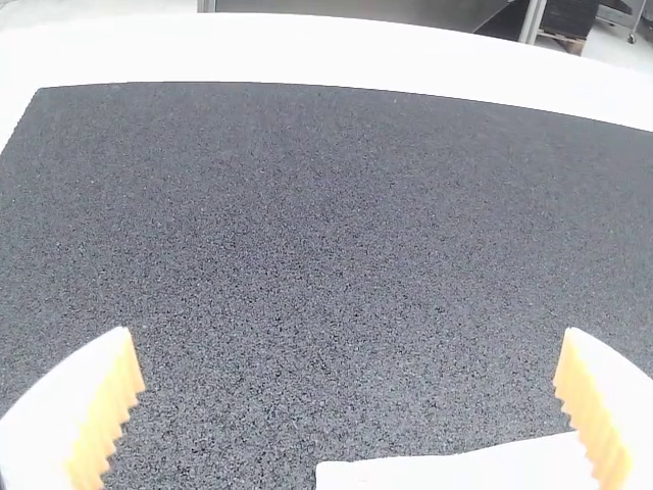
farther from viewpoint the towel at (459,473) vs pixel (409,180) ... pixel (409,180)
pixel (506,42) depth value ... 848 mm
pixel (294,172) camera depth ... 491 mm
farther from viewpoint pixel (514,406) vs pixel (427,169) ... pixel (427,169)
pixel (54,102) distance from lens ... 516 mm
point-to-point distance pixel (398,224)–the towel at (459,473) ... 221 mm
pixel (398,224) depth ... 468 mm
